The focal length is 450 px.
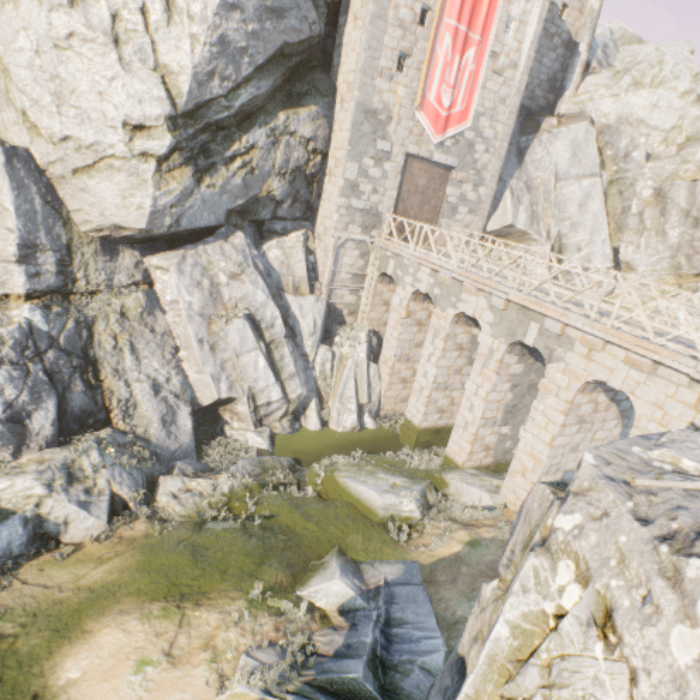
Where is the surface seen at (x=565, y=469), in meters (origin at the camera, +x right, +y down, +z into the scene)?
(7.21, 4.01, 14.64)

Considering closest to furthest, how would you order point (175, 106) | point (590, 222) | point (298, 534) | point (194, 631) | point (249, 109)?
point (194, 631)
point (298, 534)
point (175, 106)
point (249, 109)
point (590, 222)

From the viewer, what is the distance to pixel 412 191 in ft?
74.2

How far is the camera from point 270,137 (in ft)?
63.3

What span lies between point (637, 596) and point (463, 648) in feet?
8.61

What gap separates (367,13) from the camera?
18.7 metres

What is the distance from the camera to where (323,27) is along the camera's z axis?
1938 cm

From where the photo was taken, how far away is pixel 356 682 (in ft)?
27.9

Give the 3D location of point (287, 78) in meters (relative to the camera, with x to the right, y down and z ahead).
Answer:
(-2.62, -11.46, 19.96)

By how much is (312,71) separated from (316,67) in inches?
11.3

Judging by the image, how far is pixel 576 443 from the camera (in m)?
14.3

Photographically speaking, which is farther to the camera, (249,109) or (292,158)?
(292,158)

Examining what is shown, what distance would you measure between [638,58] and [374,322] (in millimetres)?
24194

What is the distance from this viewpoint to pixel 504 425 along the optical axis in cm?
1720

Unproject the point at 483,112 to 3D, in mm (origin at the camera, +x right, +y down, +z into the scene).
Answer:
(6540, -11525, 22454)

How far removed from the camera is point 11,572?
37.6 ft

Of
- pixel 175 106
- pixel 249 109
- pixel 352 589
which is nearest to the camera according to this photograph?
pixel 352 589

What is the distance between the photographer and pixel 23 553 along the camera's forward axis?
1185cm

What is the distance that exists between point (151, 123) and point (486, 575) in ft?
58.1

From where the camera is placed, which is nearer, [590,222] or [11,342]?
[11,342]

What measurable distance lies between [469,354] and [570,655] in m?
16.6

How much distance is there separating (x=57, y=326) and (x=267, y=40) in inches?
508

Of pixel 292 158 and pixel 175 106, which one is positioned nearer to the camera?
pixel 175 106
